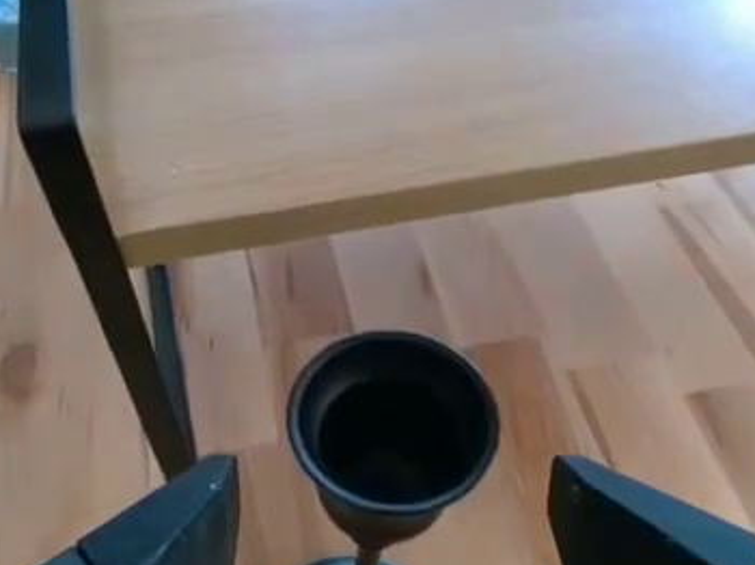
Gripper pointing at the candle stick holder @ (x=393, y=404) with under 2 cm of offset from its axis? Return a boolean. true
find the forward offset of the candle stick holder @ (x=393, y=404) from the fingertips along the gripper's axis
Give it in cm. 0.8 cm in the pointing direction.
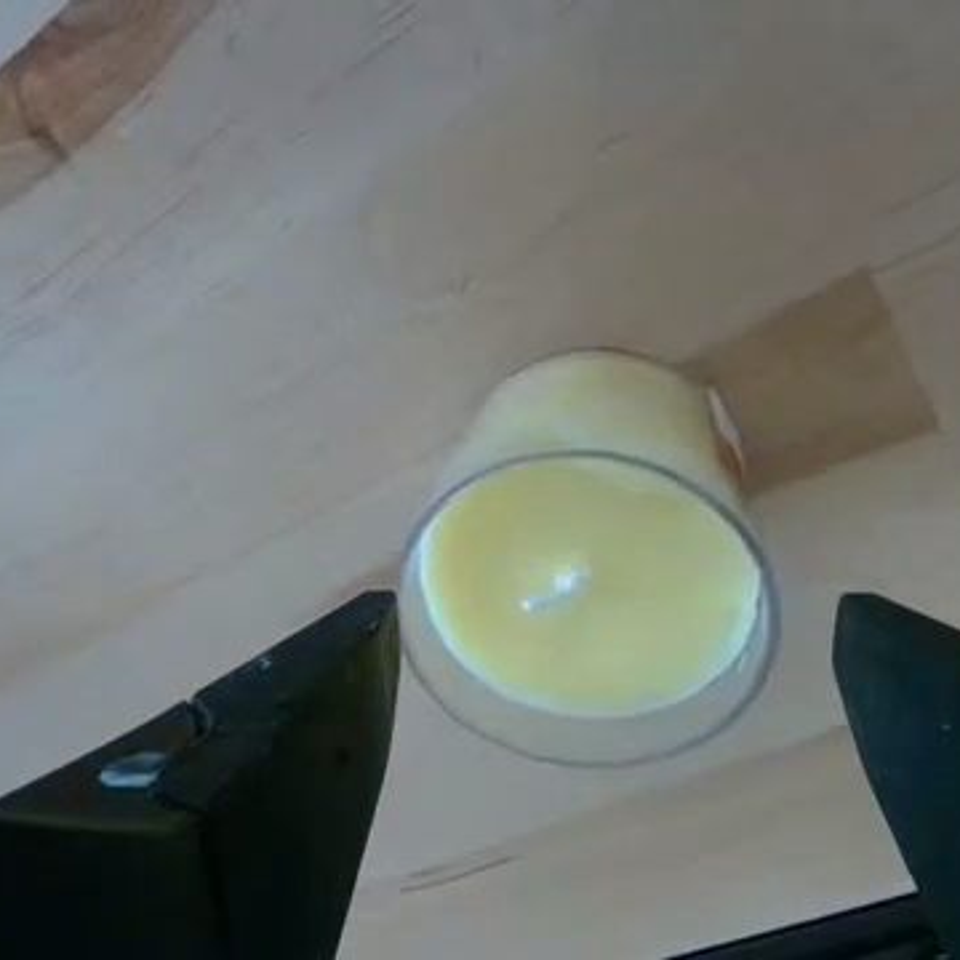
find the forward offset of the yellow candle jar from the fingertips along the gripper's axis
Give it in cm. 1.3 cm in the pointing direction.
